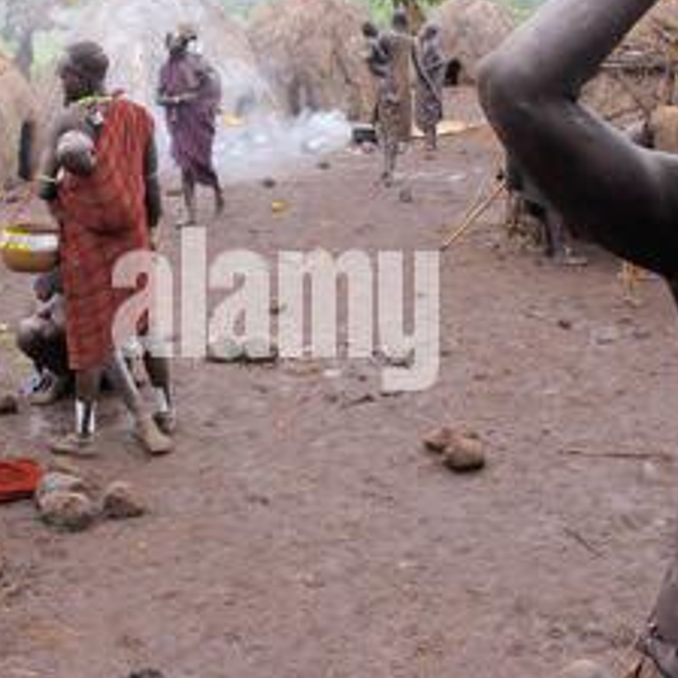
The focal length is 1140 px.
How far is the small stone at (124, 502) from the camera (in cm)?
468.8
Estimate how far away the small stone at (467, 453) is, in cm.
502.3
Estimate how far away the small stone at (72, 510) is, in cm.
459.8
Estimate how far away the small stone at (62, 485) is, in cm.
477.3
